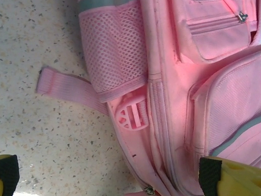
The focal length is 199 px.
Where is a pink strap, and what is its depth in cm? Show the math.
Pixel: (64, 85)
Opposite edges: (71, 101), (78, 76)
Span in the image = √((78 - 71)² + (101 - 76)²) = 26 px
Actual span ≈ 2.7 cm
Distance from the camera = focal length × actual span / span in the image = 199 × 2.7 / 26 = 20.7 cm
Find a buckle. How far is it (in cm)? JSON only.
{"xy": [130, 113], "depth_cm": 18.7}
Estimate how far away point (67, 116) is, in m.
0.204
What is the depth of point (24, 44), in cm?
17.7
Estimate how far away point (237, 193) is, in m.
0.067
